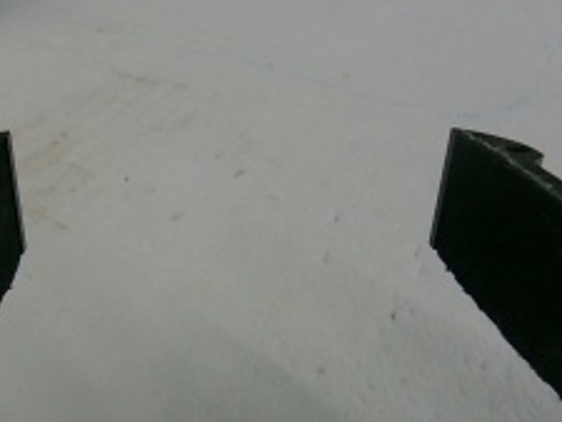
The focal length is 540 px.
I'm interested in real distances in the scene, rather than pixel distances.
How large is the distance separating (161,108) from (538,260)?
0.193 m

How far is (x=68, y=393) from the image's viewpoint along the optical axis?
5.62 inches

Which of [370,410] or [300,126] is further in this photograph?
[300,126]

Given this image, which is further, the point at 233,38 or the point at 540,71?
the point at 233,38

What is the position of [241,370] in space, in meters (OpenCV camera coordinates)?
(-0.011, 0.044, 0.150)

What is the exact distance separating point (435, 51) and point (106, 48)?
0.176 metres

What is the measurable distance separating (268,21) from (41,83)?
0.134m

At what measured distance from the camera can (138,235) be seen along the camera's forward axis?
187 mm

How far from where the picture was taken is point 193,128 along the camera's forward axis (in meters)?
0.234

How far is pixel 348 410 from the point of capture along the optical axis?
0.143 m

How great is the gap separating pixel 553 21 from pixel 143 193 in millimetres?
231

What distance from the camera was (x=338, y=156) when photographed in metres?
0.219

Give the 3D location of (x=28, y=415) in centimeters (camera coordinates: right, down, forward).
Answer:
(-6.8, 5.5, 13.7)

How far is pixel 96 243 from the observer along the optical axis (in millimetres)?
184

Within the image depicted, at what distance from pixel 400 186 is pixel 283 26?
0.478 feet

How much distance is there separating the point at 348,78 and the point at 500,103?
0.065 m

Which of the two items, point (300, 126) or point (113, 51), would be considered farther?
point (113, 51)

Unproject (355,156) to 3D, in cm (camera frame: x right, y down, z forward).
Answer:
(2.8, -2.2, 21.9)

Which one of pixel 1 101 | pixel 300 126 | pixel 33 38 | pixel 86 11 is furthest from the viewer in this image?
pixel 86 11

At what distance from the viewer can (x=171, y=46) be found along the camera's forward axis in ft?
0.969

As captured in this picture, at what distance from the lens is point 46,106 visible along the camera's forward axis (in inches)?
9.88

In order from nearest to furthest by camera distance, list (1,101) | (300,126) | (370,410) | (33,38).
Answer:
(370,410)
(300,126)
(1,101)
(33,38)

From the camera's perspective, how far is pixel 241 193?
0.203 m
